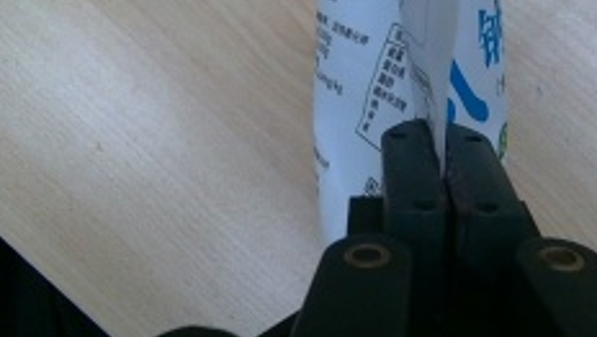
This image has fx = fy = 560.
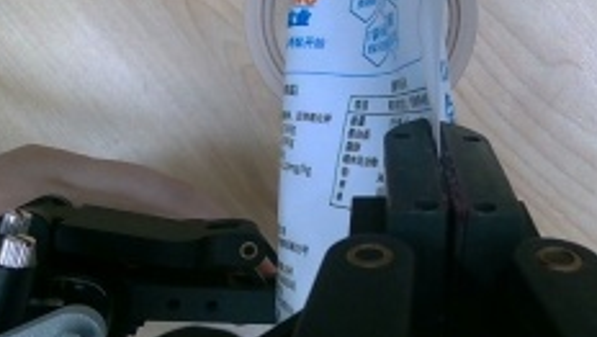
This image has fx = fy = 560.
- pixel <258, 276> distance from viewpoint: 0.17 meters
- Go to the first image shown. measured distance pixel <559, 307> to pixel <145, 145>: 0.19 meters
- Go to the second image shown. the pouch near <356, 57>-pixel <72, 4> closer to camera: the pouch near <356, 57>
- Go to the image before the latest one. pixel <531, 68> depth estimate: 0.20 meters
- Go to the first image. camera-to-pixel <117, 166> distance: 0.23 meters
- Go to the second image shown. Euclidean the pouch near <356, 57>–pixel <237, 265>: 0.07 meters
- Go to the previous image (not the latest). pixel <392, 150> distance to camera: 0.09 meters
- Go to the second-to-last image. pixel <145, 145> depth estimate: 0.23 meters
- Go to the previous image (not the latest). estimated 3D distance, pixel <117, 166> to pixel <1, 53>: 0.06 meters
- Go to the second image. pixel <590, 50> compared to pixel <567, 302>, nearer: pixel <567, 302>
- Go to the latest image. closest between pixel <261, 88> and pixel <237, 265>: pixel <237, 265>
